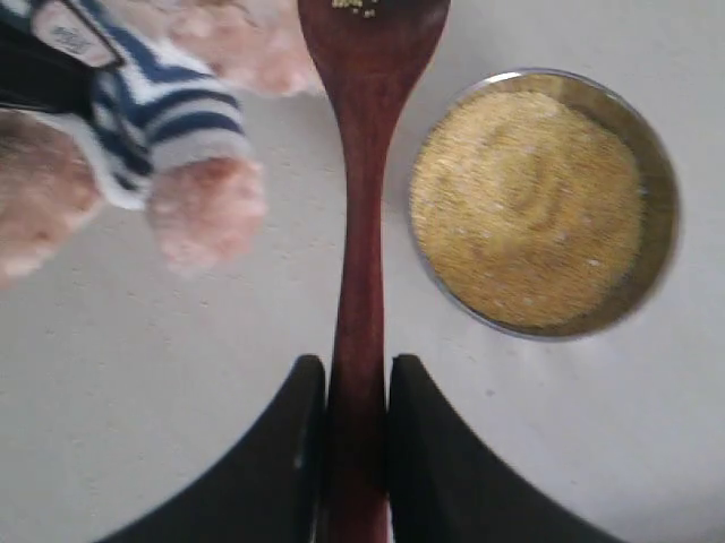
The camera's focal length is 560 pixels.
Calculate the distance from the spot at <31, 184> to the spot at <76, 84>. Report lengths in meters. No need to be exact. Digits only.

0.04

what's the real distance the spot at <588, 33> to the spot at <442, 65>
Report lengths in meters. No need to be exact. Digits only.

0.10

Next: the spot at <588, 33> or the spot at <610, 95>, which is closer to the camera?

spot at <610, 95>

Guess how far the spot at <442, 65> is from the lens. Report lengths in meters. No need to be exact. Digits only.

0.36

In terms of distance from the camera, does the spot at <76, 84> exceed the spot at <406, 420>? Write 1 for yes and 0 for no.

1

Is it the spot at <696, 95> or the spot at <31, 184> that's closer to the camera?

spot at <31, 184>

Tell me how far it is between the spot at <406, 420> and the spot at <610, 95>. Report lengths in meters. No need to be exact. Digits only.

0.25

